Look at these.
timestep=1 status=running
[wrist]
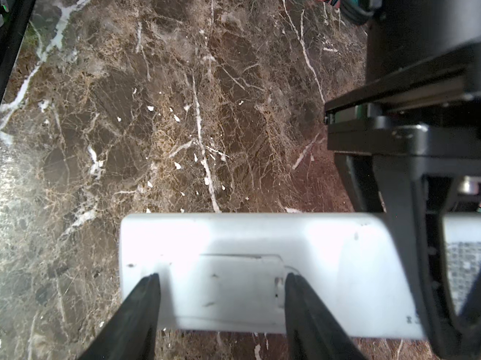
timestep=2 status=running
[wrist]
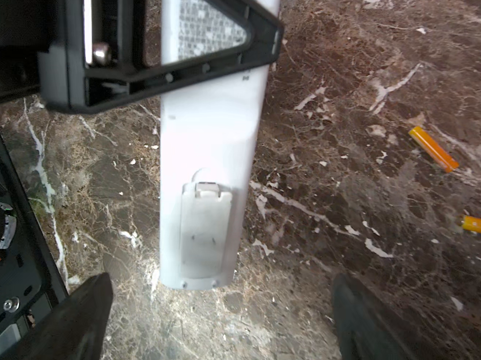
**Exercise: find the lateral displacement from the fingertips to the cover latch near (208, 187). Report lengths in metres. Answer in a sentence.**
I'd say 0.004 m to the left.

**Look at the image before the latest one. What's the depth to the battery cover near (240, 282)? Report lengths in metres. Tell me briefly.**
About 0.103 m.

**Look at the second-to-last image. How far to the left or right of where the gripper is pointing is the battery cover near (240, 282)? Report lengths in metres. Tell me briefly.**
Just about 0.010 m to the right.

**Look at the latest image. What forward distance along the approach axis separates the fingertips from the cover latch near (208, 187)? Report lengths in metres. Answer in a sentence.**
I'd say 0.042 m.

